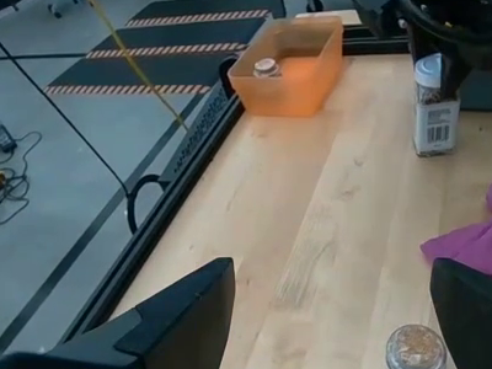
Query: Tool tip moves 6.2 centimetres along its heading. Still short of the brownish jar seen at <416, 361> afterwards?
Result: yes
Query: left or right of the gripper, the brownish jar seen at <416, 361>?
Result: I'd say right.
